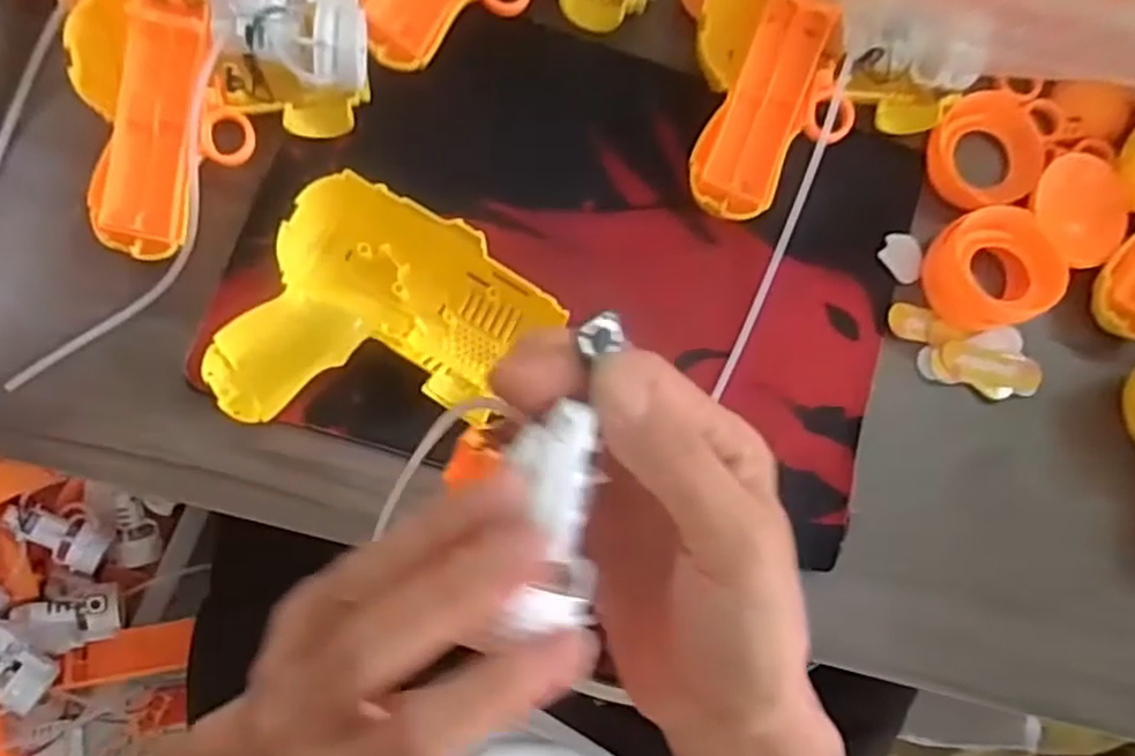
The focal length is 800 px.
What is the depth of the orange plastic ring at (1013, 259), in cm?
39.3
